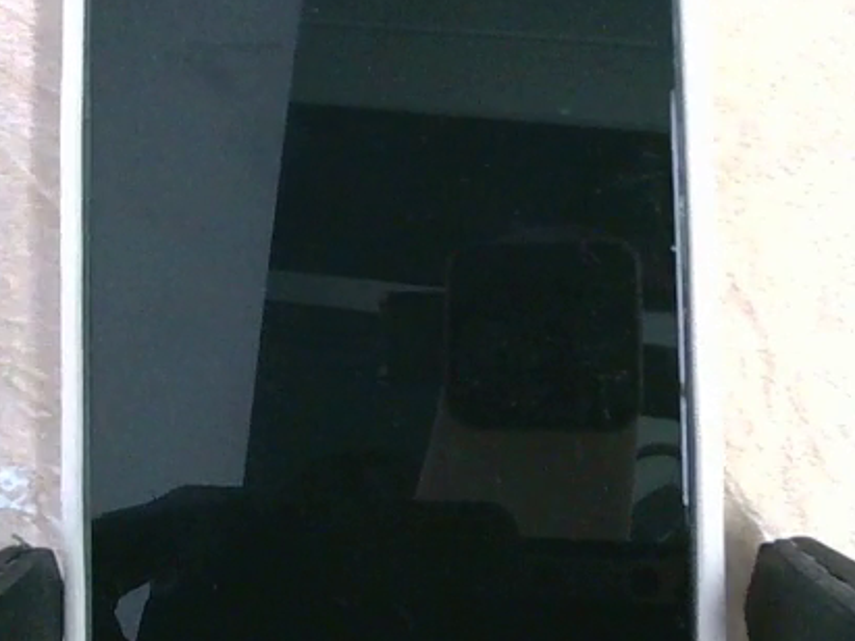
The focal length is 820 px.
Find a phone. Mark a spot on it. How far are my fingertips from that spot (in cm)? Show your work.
Where the fingertips would meet: at (407, 590), depth ≈ 9.5 cm
Phone: at (396, 465), depth ≈ 9.7 cm
Ahead = object depth - fingertip depth = 9.7 - 9.5 = 0.2 cm
Right of the fingertips ≈ -0.1 cm
Down from the fingertips ≈ -1.4 cm
Straight-line distance = √(ahead² + right² + down²) = √(0.2² + (-0.1)² + (-1.4)²) = 1.4 cm
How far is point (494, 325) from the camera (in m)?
0.10
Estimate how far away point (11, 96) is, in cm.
11.1
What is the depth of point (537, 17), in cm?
9.8
